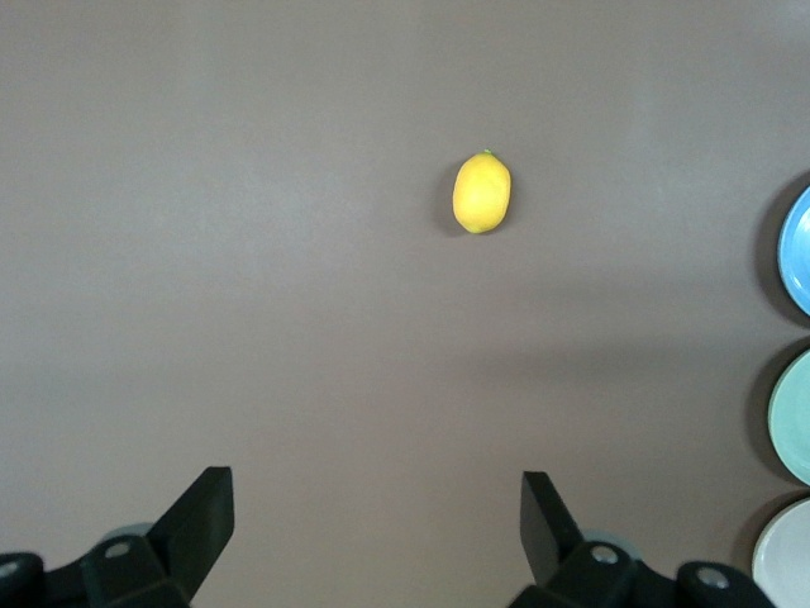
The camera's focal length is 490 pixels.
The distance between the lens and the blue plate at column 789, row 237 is 553 mm.
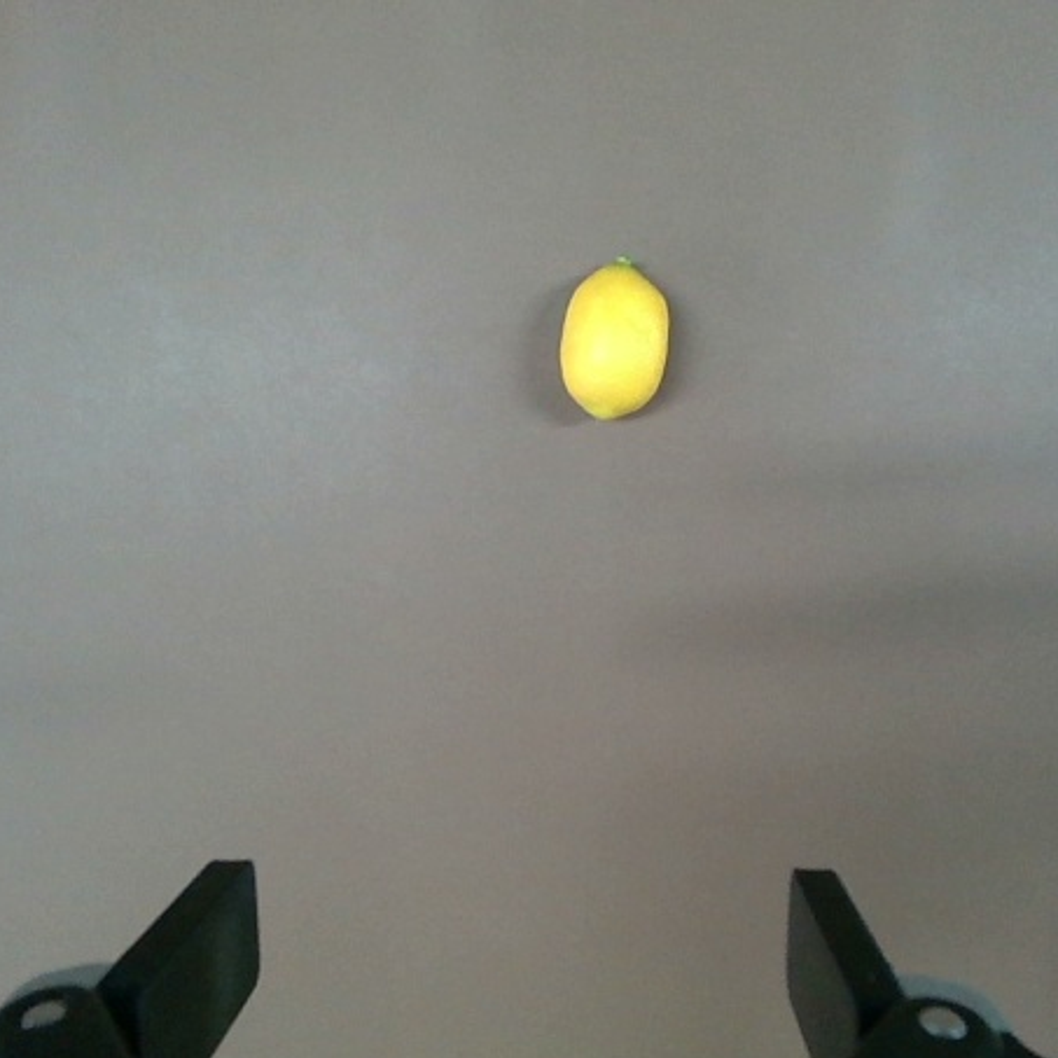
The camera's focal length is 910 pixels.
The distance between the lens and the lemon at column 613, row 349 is 503 mm.
